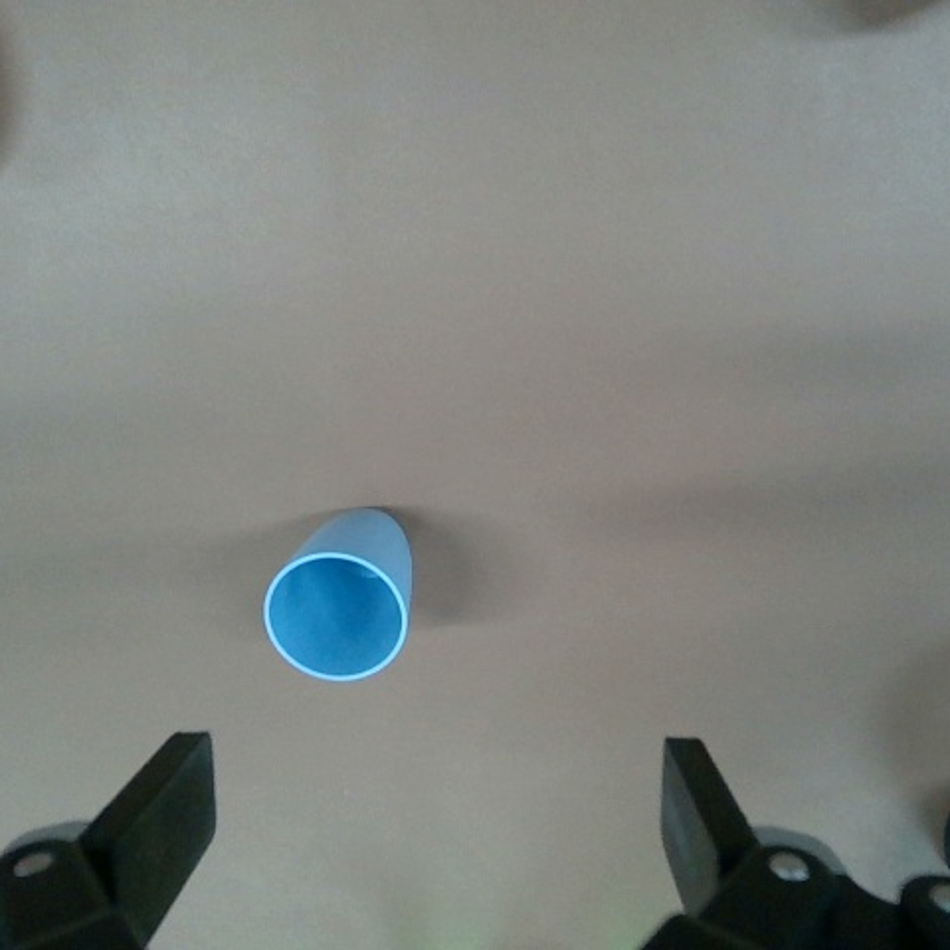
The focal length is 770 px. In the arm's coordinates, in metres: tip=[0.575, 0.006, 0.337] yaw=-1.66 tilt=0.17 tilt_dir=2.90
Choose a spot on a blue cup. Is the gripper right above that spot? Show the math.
Blue cup: at (335, 608)
Going straight down, the gripper lands at: (486, 421)
Offset right in the picture: about -0.097 m
Offset up in the picture: about -0.112 m
Picture right, in the arm's axes = (cos(yaw), sin(yaw)) = (cos(-1.66), sin(-1.66)) = (-0.089, -0.996)
Picture up, in the arm's axes = (-sin(yaw), cos(yaw)) = (0.996, -0.089)
Move = offset right * picture right + offset up * picture up = -0.097 * (-0.089, -0.996) + (-0.112) * (0.996, -0.089) = (-0.103, 0.107) m
Target = tip + move = (0.575, 0.006) + (-0.103, 0.107) = (0.472, 0.113) m
Distance to move = sqrt((-0.103)^2 + 0.107^2) = 0.149 m
Lined up (within 0.02 m)? 0.149 >= 0.02, so no
